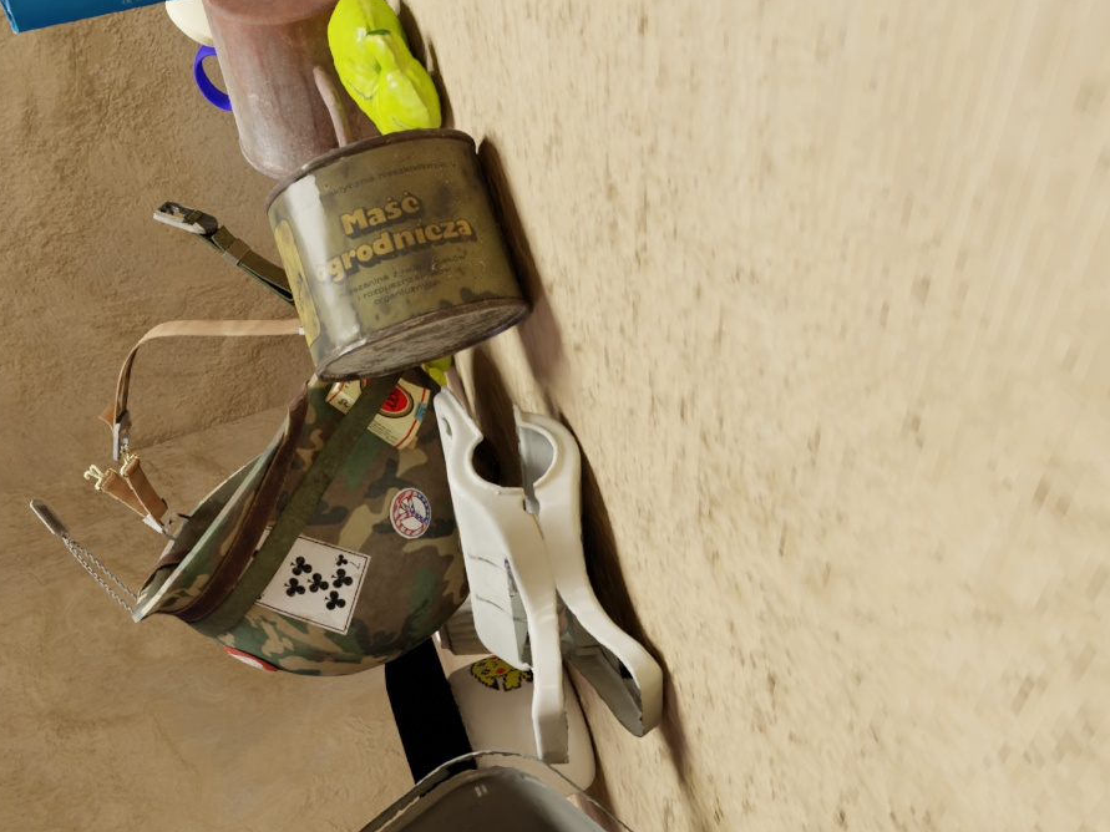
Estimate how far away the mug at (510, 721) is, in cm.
70.7
